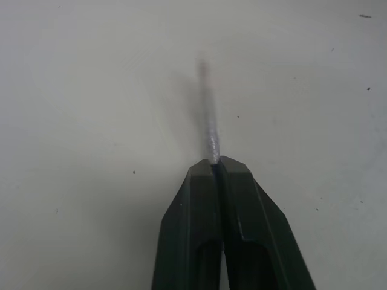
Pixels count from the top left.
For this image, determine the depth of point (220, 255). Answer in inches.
roughly 2.4 inches

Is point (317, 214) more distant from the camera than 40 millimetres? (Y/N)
Y

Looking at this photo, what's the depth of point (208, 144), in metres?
roughly 0.102 metres

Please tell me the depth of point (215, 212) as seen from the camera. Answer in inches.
roughly 2.5 inches

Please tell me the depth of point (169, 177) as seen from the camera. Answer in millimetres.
roughly 99 millimetres

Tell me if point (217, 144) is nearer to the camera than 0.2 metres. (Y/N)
Y

